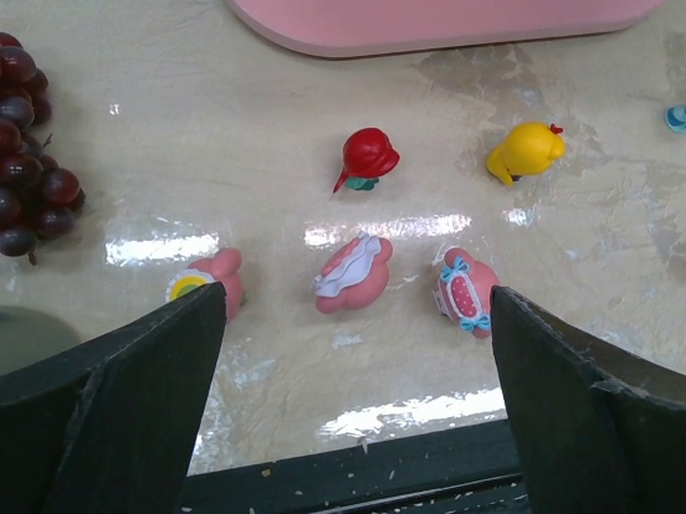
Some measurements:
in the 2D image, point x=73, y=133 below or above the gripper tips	Above.
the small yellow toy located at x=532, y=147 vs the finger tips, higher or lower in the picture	Higher.
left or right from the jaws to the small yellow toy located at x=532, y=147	Right.
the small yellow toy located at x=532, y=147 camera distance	32.4 cm.
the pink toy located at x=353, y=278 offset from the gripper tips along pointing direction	7.9 cm.
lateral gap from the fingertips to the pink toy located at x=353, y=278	0.8 cm to the left.
